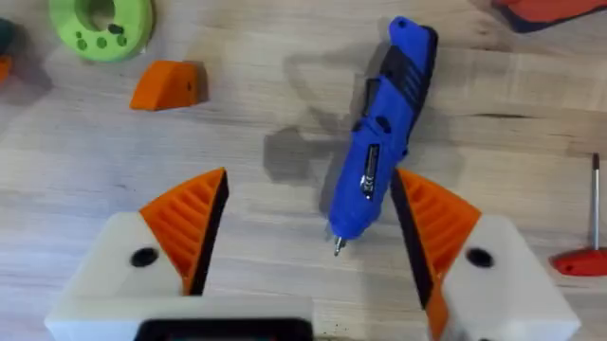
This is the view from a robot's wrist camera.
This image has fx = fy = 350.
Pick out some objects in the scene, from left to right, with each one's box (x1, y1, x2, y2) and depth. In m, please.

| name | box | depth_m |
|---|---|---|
| orange plastic part | [0, 55, 12, 82] | 0.328 |
| green plastic ring | [49, 0, 154, 62] | 0.308 |
| orange plastic part | [130, 61, 199, 111] | 0.271 |
| blue electric screwdriver | [329, 17, 438, 256] | 0.297 |
| orange plastic part | [551, 249, 607, 277] | 0.347 |
| red screwdriver | [552, 153, 607, 277] | 0.347 |

